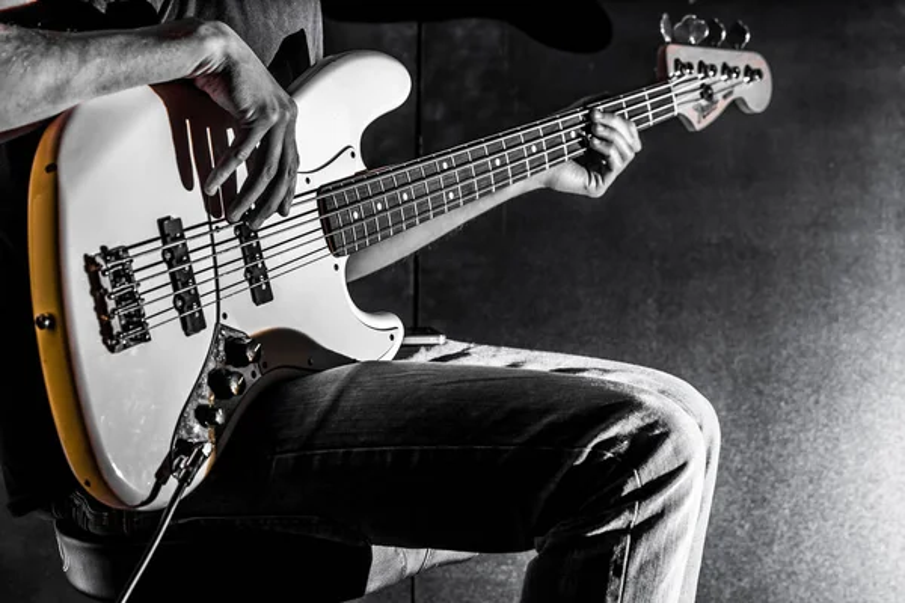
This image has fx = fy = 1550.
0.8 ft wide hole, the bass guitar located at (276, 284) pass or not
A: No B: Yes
A
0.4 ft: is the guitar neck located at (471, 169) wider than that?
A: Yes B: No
B
